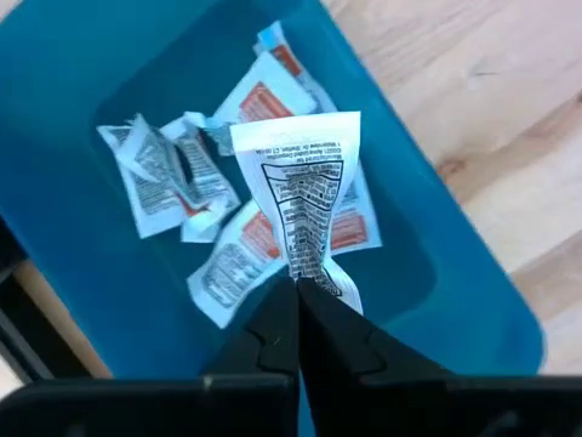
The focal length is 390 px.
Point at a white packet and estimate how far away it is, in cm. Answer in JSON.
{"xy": [296, 151], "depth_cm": 10.2}
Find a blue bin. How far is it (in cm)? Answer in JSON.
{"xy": [80, 64], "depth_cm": 16.1}
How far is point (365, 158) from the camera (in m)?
0.169
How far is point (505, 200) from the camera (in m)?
0.165
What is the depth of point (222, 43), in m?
0.173
